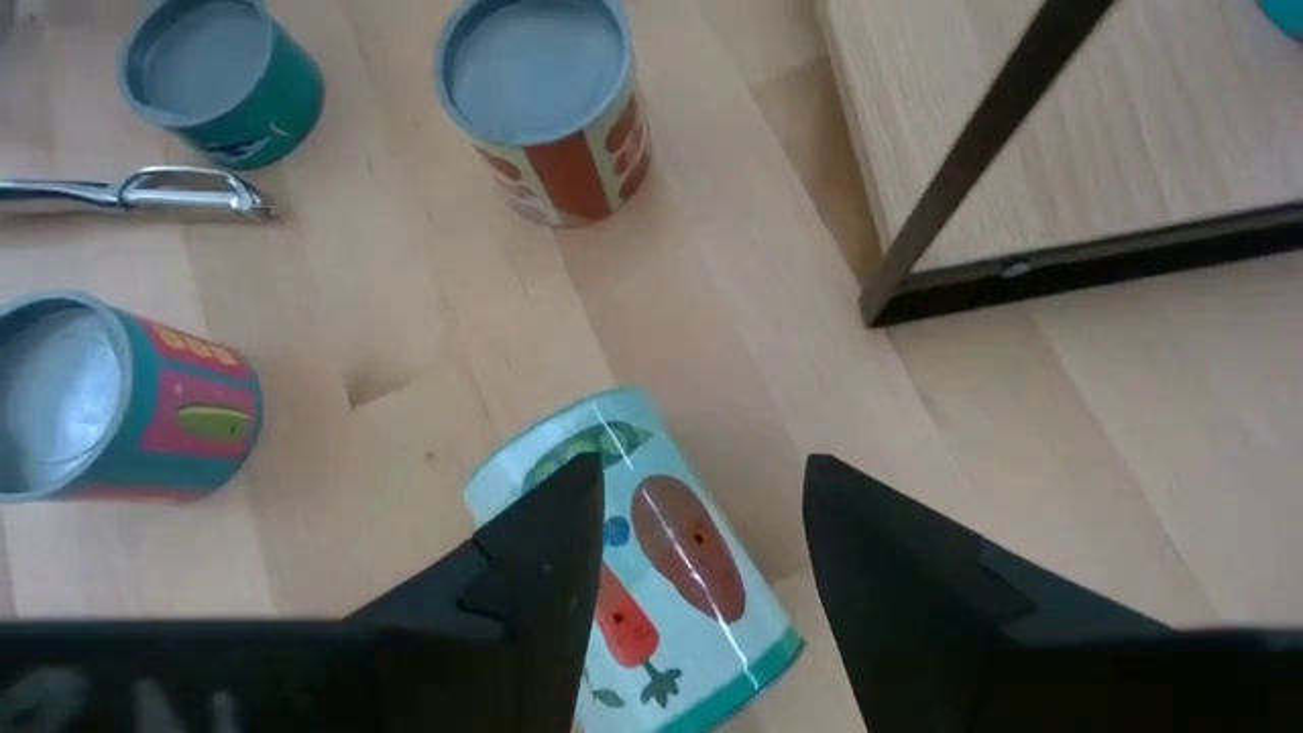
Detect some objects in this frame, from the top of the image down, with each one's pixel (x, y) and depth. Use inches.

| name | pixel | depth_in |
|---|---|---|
| green toy can | [227, 78] | 10.0 |
| brown toy can | [544, 90] | 8.1 |
| wooden shelf with black frame | [1010, 151] | 7.6 |
| silver peeler | [184, 192] | 10.2 |
| teal pink toy can | [100, 402] | 7.9 |
| teal pink toy can | [687, 632] | 6.2 |

